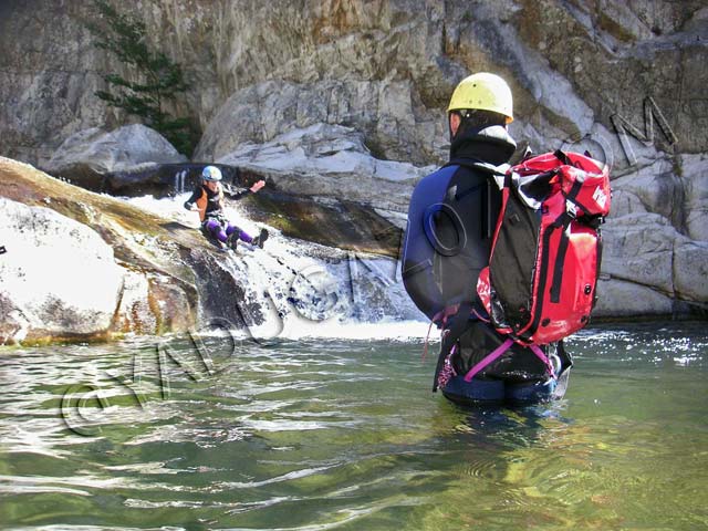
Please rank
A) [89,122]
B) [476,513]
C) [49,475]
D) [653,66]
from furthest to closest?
[89,122]
[653,66]
[49,475]
[476,513]

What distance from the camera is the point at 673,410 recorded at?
143 inches

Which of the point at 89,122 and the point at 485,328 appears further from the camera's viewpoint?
the point at 89,122

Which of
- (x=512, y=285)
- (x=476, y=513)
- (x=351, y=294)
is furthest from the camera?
(x=351, y=294)

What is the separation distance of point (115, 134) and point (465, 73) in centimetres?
1008

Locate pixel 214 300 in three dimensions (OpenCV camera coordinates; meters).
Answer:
(-1.86, 0.46, 8.58)

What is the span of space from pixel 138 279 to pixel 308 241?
4.61m

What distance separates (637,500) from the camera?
2107 millimetres

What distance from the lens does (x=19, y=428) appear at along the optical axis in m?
3.04

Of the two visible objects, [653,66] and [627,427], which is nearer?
[627,427]

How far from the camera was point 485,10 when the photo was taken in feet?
57.6

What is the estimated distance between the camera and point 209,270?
29.2 ft

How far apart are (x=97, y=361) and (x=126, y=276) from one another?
7.87 ft

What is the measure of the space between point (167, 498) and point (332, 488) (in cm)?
57

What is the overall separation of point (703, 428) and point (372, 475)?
1.81 metres

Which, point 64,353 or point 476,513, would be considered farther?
point 64,353

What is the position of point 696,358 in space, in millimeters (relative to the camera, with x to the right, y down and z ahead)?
(3371, 920, 6355)

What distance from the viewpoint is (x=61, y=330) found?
6695 mm

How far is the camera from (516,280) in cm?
282

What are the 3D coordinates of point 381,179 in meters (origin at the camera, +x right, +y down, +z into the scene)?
(0.65, -2.07, 15.56)

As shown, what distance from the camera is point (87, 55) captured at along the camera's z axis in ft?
80.7

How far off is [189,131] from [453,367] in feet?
71.3

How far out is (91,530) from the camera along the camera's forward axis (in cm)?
190
